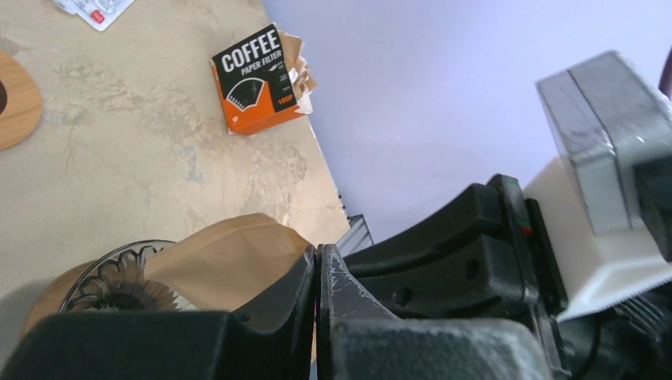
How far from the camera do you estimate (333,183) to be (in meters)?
0.818

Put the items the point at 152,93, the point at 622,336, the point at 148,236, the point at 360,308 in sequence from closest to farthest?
the point at 360,308 < the point at 622,336 < the point at 148,236 < the point at 152,93

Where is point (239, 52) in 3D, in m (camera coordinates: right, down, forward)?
(-0.164, -0.228, 0.550)

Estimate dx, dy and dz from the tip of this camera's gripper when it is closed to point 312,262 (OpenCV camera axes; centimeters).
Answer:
(-0.2, -0.1, -2.9)

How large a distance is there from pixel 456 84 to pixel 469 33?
0.093 meters

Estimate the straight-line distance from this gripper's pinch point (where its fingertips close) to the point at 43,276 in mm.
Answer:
340

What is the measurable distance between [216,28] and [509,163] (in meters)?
0.615

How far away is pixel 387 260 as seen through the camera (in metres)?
0.156

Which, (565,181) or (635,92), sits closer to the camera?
(635,92)

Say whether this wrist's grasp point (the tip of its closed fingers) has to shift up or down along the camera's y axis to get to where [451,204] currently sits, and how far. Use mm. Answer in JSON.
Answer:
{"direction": "up", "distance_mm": 20}

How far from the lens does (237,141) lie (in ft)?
1.925

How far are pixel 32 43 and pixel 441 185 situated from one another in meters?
0.698

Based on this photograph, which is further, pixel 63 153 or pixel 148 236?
pixel 148 236

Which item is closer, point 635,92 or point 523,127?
point 635,92

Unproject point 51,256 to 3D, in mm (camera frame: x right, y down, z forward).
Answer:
(-289, 64, 337)

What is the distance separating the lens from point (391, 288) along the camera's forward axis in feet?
0.478

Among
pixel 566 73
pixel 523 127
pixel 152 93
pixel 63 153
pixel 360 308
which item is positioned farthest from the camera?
pixel 523 127

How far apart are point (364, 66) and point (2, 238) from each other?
0.649 metres

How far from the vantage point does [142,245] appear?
0.224m

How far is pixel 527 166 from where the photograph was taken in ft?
2.199

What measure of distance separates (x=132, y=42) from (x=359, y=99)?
452 millimetres

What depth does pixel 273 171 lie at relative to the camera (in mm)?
648

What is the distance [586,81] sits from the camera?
0.330 ft

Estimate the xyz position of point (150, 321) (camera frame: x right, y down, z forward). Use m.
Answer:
(-0.019, 0.013, 0.033)

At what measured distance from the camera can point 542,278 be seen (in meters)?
0.122

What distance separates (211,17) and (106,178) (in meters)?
0.363

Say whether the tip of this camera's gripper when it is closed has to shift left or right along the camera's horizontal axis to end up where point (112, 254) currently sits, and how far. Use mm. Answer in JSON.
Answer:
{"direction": "left", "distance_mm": 133}
